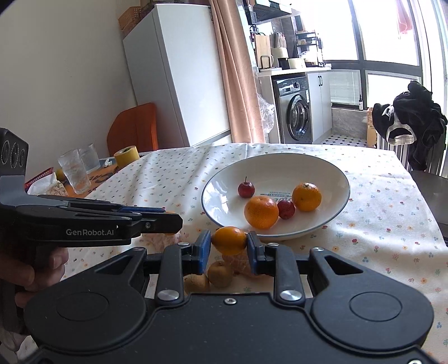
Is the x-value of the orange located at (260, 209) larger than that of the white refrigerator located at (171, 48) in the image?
Yes.
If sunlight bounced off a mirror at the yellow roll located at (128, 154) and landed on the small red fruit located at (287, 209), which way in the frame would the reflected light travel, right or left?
Right.
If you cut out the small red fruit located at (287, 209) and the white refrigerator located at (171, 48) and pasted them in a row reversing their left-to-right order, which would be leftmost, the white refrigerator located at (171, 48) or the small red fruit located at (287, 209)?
The small red fruit.
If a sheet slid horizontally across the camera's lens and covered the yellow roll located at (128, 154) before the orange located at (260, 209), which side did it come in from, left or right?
Left.
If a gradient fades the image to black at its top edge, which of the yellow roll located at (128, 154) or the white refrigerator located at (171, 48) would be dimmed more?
The white refrigerator.
